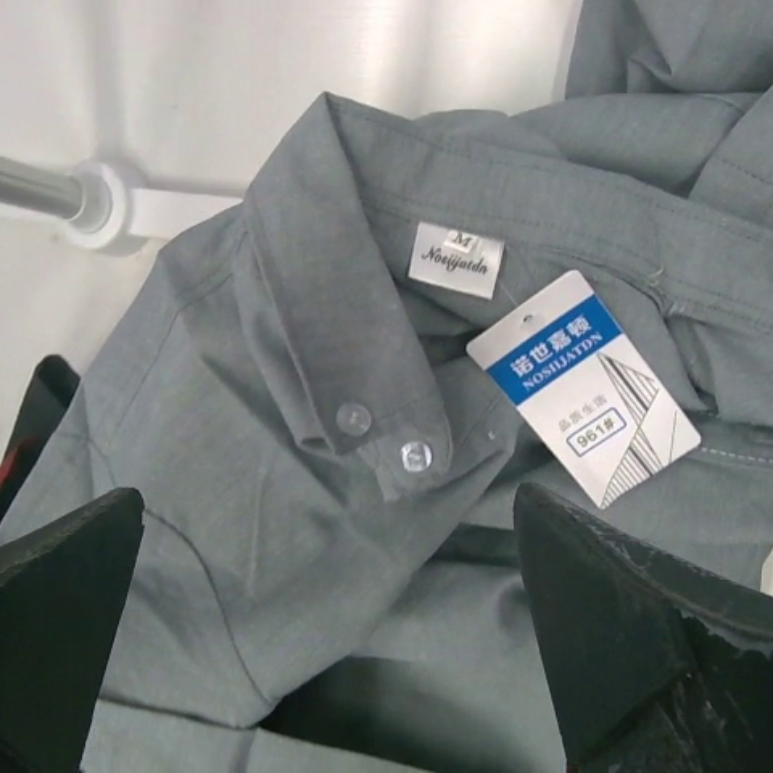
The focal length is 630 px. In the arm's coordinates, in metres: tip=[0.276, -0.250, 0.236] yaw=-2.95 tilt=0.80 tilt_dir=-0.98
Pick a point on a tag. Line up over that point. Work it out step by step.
Tag: pixel (580, 382)
Going straight down, the gripper lands at: (416, 442)
Gap right in the image ~ 0.053 m
Gap up in the image ~ 0.019 m
Image right, in the arm's axes = (cos(yaw), sin(yaw)) = (cos(-2.95), sin(-2.95)) = (-0.982, -0.190)
Image up, in the arm's axes = (-sin(yaw), cos(yaw)) = (0.190, -0.982)
Move = gap right * image right + gap up * image up = 0.053 * (-0.982, -0.190) + 0.019 * (0.190, -0.982) = (-0.048, -0.029) m
Target = tip + move = (0.276, -0.250) + (-0.048, -0.029) = (0.228, -0.279) m
Distance to move = sqrt((-0.048)**2 + (-0.029)**2) = 0.056 m
Lined up before moving (within 0.02 m)? 0.056 >= 0.02, so no
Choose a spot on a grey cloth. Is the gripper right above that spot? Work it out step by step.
Grey cloth: pixel (322, 572)
Going straight down, the gripper lands at: (416, 442)
Gap right in the image ~ -0.043 m
Gap up in the image ~ -0.060 m
Image right, in the arm's axes = (cos(yaw), sin(yaw)) = (cos(-2.95), sin(-2.95)) = (-0.982, -0.190)
Image up, in the arm's axes = (-sin(yaw), cos(yaw)) = (0.190, -0.982)
Move = gap right * image right + gap up * image up = -0.043 * (-0.982, -0.190) + (-0.060) * (0.190, -0.982) = (0.031, 0.067) m
Target = tip + move = (0.276, -0.250) + (0.031, 0.067) = (0.307, -0.183) m
Distance to move = sqrt(0.031**2 + 0.067**2) = 0.074 m
Lined up (within 0.02 m)? 0.074 >= 0.02, so no
